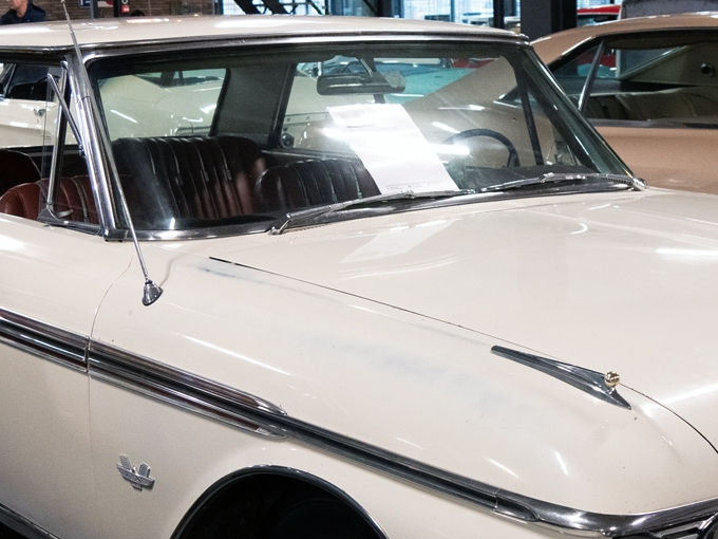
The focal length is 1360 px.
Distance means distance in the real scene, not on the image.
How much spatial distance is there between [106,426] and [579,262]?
3.34 feet

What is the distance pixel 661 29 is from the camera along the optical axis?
5.97m

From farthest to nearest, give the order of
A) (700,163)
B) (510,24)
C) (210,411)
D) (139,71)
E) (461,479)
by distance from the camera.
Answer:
(510,24), (700,163), (139,71), (210,411), (461,479)

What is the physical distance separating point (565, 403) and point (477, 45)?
189 centimetres

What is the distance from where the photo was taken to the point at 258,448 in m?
2.40

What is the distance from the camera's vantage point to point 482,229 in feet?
9.90

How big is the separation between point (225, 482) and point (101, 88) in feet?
3.55

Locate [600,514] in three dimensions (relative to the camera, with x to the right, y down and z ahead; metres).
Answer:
(0.33, 0.34, 1.85)

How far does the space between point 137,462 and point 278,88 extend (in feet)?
3.96

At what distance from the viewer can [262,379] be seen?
2413 millimetres

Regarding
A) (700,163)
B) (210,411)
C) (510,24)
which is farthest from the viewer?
(510,24)

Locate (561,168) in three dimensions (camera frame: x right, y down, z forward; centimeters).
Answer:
(53, -26, 355)

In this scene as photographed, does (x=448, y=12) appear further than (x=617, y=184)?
Yes

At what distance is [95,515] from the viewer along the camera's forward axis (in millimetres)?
2876

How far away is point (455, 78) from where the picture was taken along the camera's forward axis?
12.0 ft

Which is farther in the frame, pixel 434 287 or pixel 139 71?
pixel 139 71

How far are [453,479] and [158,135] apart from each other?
162cm

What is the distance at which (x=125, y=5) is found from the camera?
19259mm

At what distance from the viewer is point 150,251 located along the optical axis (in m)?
2.89

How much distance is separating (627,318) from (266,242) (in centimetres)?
90

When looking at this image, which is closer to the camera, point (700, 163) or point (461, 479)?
point (461, 479)

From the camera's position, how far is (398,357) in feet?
7.40

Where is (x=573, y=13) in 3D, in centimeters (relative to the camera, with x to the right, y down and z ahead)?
(166, -197, 1053)
